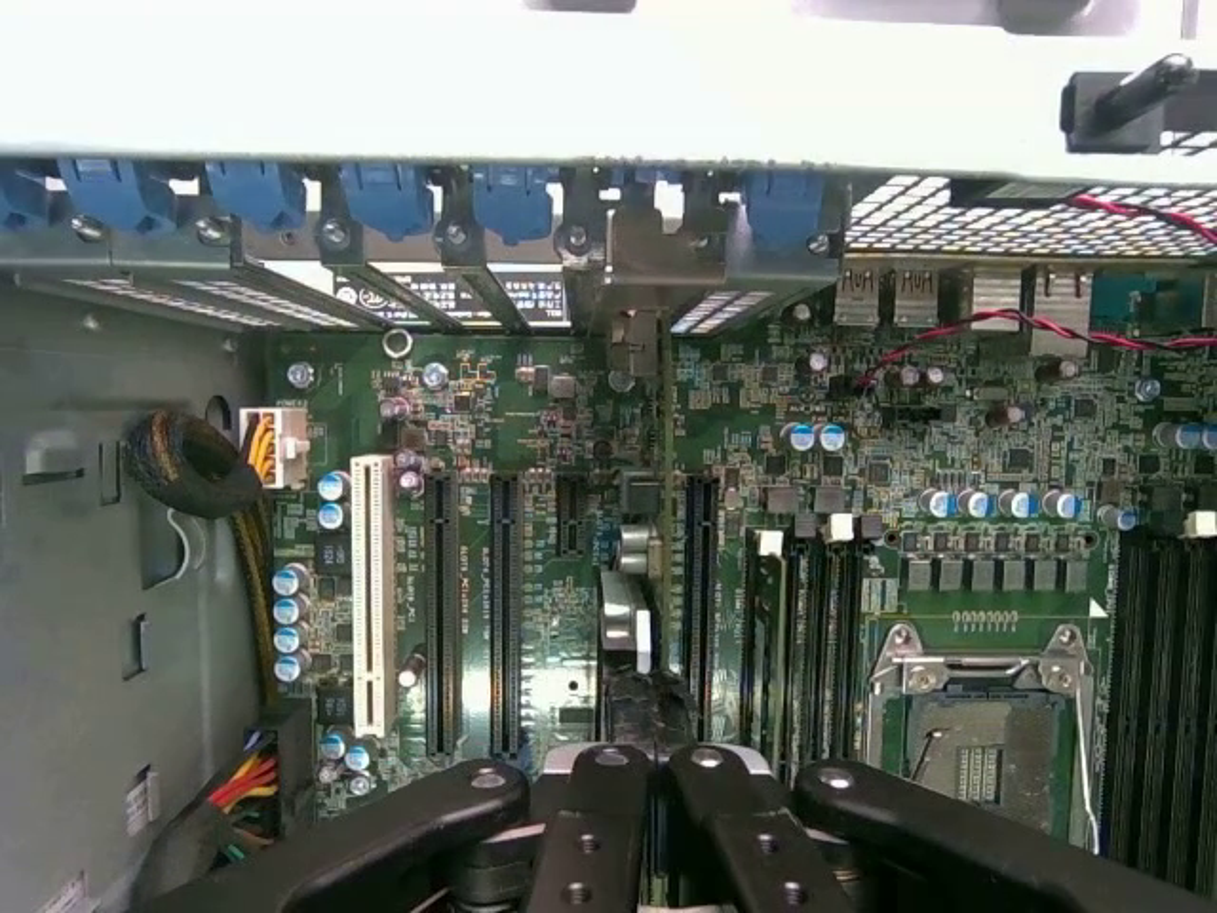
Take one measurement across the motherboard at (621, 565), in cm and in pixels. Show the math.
True size ≈ 28.2 cm
Edges: (276, 550), (1145, 588)
Apparent size = sqrt((1145 - 276)^2 + (588 - 550)^2) = 870 px
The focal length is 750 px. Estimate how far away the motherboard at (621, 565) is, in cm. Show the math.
Distance = focal length * true size / apparent size = 750 * 28.2 / 870 = 24.3 cm
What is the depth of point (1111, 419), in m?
0.241
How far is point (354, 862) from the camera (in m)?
0.081
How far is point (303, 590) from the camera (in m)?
0.235
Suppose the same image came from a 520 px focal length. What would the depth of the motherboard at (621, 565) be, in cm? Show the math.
Distance = focal length * true size / apparent size = 520 * 28.2 / 870 = 16.9 cm
